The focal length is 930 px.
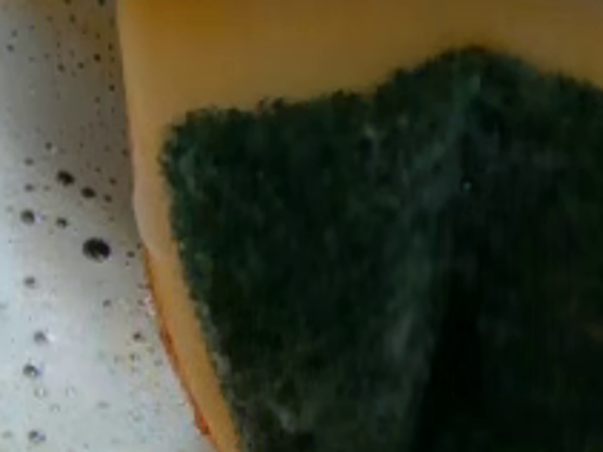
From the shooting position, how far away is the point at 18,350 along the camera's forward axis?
10.5 centimetres

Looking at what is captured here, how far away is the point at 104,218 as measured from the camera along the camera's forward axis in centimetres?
9.6

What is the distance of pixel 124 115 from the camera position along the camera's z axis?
0.298 ft

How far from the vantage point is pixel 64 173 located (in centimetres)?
9.5

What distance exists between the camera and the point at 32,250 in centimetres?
9.9

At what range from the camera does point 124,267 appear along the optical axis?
0.325ft

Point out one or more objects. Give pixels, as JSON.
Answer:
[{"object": "sponge", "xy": [470, 264]}]
